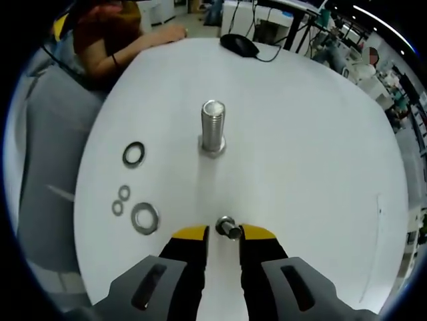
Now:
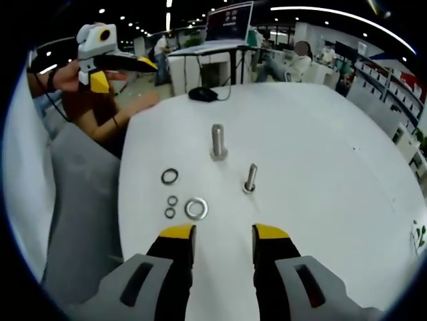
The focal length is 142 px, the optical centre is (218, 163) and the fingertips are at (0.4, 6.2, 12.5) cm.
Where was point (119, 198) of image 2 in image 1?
[82, 159]
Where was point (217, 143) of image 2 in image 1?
[210, 134]
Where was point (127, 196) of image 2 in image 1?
[88, 162]
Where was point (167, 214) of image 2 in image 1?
[114, 209]
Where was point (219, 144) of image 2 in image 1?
[213, 137]
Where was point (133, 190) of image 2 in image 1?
[95, 157]
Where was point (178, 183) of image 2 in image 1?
[140, 167]
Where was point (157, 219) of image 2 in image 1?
[103, 210]
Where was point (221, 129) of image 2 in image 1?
[219, 117]
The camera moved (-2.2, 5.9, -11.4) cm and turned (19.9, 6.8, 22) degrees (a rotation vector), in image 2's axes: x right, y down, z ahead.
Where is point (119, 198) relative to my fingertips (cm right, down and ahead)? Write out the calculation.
Same point in image 1: (82, 159)
Lens distortion: too large to triangulate
Estimated depth ≈ 21.4 cm
Right of the camera ≈ -19.0 cm
Down from the camera ≈ 6.8 cm
From the fingertips = (right, down, depth) - fingertips = (-19.0, 6.8, 21.4) - (0.4, 6.2, 12.5) = (-19.4, 0.6, 8.9) cm
Is that point where the fingertips would close? no
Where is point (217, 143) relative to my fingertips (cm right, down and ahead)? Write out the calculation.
Same point in image 1: (210, 134)
Lens distortion: small
Without the rotation = (210, 134) rotated by (-19.9, -6.8, -22) degrees = (192, 191)
Parallax in y = 191 - 143 = 48 px
Pixels from centre = 191 - 163 = 28 px
Depth = (focal length * move down - pixels from centre * move ahead) / parallax = (142 * 5.9 - 28 * (-11.4)) / 48 = (837.8 - (-319.2)) / 48 = 1157 / 48 = 24.1 cm
Right of the camera = (x - centre x) * depth / focal length = (217 - 218) * 24.1 / 142 = -0.2 cm
Down from the camera = (y - centre y) * depth / focal length = (143 - 163) * 24.1 / 142 = -3.4 cm
From the fingertips = (right, down, depth) - fingertips = (-0.2, -3.4, 24.1) - (0.4, 6.2, 12.5) = (-0.6, -9.6, 11.6) cm
Is that point where the fingertips would close? no
